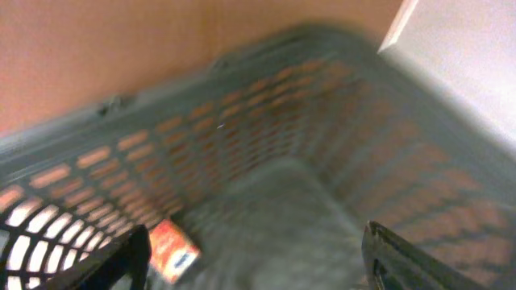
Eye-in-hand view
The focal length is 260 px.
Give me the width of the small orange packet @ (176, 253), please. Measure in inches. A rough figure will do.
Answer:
~3 in
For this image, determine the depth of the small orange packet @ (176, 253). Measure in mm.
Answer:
~371 mm
